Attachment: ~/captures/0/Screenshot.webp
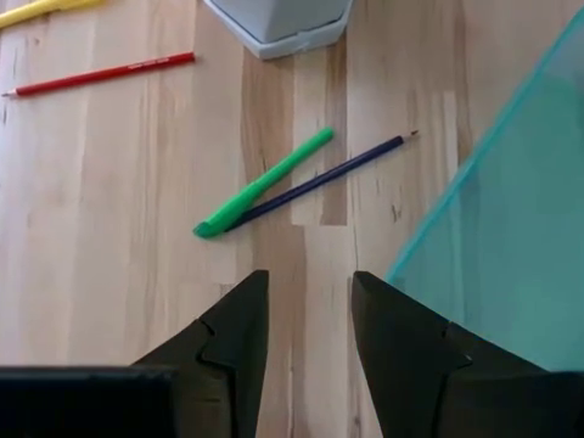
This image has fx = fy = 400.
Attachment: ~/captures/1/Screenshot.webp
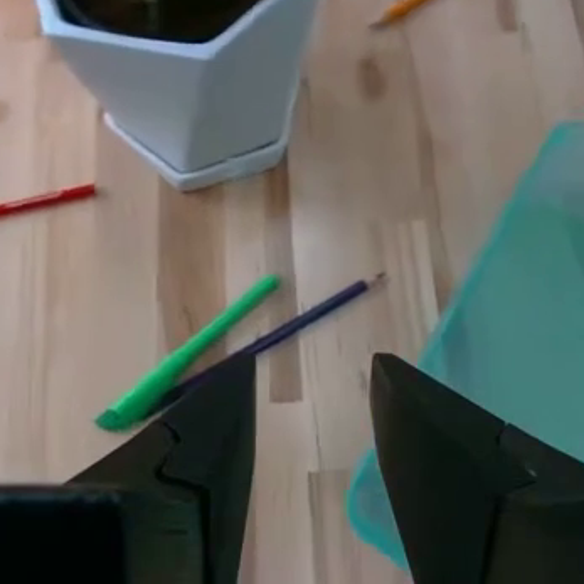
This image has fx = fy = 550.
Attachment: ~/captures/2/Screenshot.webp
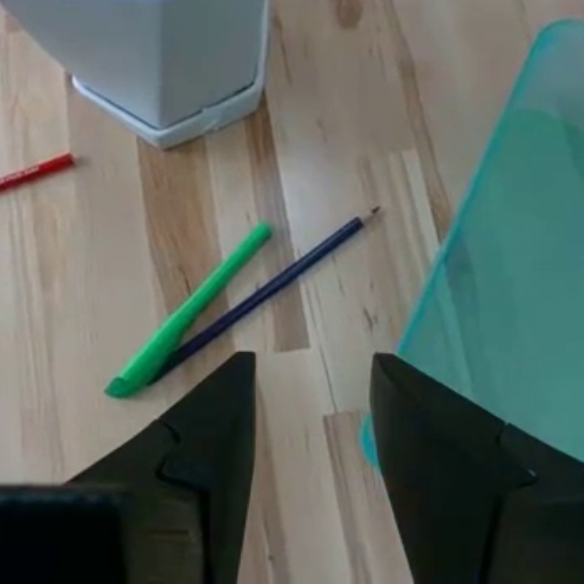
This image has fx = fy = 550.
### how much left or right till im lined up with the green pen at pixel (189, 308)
6 centimetres to the left

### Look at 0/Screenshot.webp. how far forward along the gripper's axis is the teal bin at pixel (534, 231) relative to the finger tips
18 centimetres

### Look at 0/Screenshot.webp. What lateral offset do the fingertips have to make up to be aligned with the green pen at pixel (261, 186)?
3 centimetres to the left

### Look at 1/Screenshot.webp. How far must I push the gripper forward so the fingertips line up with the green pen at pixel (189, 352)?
20 centimetres

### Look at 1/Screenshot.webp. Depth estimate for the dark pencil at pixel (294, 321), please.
34 centimetres

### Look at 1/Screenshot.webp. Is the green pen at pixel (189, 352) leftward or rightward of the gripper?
Left

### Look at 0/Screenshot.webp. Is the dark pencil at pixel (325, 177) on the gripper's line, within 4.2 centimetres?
Yes

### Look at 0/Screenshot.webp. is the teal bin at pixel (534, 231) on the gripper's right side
Yes

